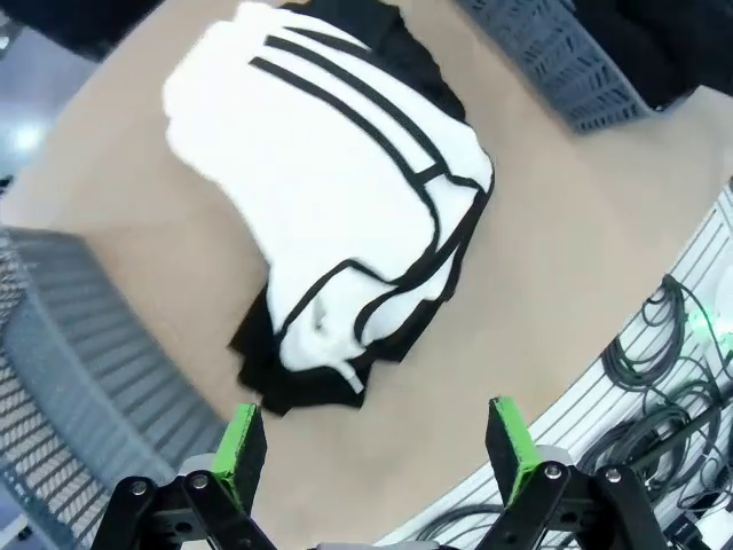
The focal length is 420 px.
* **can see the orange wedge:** 0
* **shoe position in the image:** no shoe visible
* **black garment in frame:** 1
